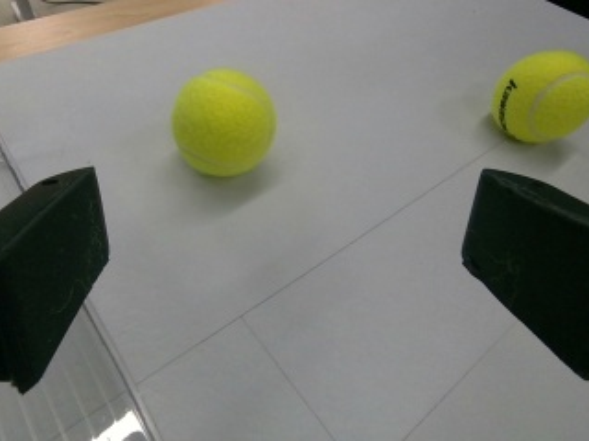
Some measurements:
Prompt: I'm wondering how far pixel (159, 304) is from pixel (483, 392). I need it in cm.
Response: 17.0 cm.

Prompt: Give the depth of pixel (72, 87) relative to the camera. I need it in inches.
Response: 12.0 in.

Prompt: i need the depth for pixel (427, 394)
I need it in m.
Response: 0.202 m.

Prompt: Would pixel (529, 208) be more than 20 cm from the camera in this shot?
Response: Nope.

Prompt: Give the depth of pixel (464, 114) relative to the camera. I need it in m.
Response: 0.351 m.

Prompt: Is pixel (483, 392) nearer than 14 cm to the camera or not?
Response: Nope.

